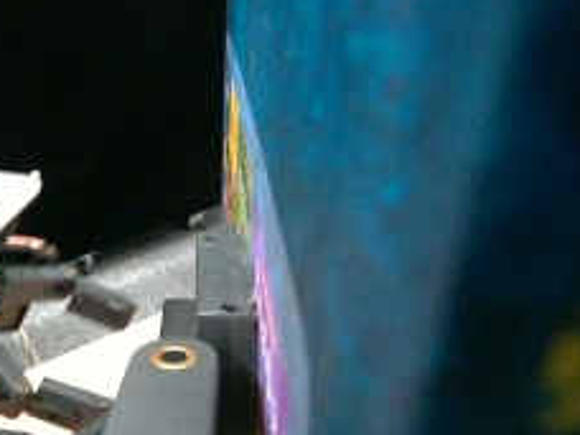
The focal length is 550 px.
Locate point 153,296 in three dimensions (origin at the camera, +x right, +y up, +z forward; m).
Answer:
(-0.384, -0.222, 1.516)

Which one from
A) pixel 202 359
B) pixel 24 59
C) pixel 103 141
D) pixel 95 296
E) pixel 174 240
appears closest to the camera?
pixel 202 359

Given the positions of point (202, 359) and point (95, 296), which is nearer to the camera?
point (202, 359)

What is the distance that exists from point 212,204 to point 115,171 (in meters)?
0.378

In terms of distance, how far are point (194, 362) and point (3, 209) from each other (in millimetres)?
231

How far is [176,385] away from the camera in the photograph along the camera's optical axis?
0.072 meters

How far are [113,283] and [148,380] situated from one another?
1.600m

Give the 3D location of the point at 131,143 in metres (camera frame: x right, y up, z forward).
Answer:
(-0.428, 0.199, 1.447)

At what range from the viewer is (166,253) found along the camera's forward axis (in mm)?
1734

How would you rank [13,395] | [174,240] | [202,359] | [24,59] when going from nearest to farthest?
[202,359] → [13,395] → [24,59] → [174,240]

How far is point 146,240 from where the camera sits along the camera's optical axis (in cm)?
179.8

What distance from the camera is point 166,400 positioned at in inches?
2.71

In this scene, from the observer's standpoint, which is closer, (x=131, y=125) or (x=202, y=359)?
(x=202, y=359)

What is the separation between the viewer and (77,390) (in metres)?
0.260

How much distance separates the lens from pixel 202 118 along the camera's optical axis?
5.130ft

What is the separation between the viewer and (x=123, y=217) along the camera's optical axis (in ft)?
5.090

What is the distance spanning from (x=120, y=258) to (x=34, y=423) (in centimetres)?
134.4

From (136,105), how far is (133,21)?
209 mm

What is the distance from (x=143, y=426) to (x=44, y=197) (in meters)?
1.430

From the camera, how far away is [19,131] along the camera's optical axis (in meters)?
1.226

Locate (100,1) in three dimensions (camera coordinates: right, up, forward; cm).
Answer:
(-43.3, 49.6, 122.8)

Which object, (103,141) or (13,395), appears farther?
(103,141)

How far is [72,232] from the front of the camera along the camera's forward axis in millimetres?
1460
